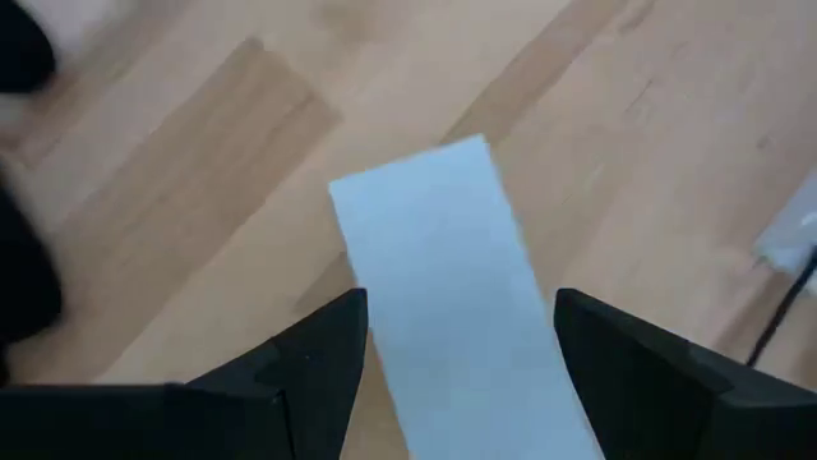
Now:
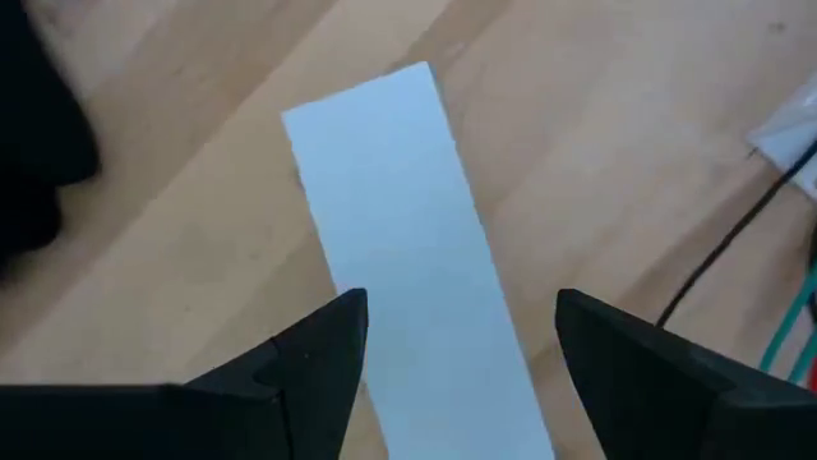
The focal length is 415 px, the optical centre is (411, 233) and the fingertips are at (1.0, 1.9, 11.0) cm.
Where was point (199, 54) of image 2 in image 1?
[189, 177]
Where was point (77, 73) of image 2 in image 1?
[40, 209]
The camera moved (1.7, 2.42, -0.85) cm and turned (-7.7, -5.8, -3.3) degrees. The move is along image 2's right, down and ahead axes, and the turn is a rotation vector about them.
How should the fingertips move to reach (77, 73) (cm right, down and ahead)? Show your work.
Match in image 1: (40, 209)
Lens distortion: small
Without the rotation = (40, 209) rotated by (7.7, 5.8, 3.3) degrees = (107, 137)
Parallax in y = 137 - 73 = 64 px
Pixels from centre = 137 - 233 = -96 px
Depth = (focal length * move down - pixels from centre * move ahead) / parallax = (415 * 2.42 - (-96) * (-0.85)) / 64 = (1004.3 - 81.6) / 64 = 922.7 / 64 = 14.4 cm
Right of the camera: about -11.8 cm
Down from the camera: about -5.6 cm
From the fingertips = (right, down, depth) - fingertips = (-11.8, -5.6, 14.4) - (1.0, 1.9, 11.0) = (-12.8, -7.5, 3.4) cm
Would closing now pinch that exact spot? no
